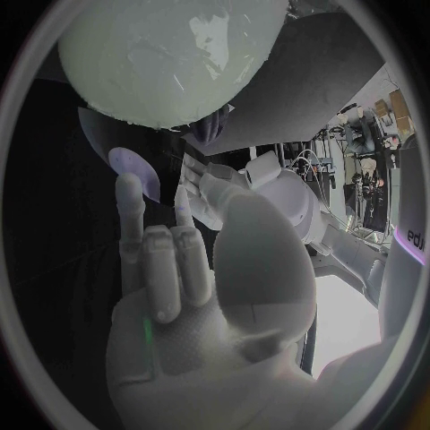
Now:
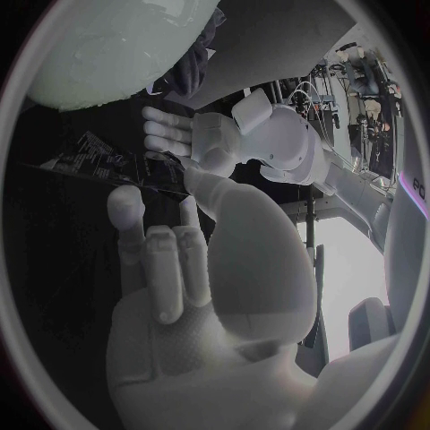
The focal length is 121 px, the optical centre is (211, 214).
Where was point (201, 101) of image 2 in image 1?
[212, 150]
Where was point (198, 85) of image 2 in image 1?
[215, 136]
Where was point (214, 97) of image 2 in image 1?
[224, 149]
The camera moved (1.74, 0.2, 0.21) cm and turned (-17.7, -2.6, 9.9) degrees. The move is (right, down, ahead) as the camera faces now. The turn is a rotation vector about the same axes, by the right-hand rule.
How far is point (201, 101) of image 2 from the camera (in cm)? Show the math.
Same point in image 1: (212, 150)
Lens distortion: too large to triangulate
Depth ≈ 48.9 cm
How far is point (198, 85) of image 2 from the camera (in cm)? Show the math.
Same point in image 1: (215, 136)
Lens distortion: too large to triangulate
Depth ≈ 20.9 cm
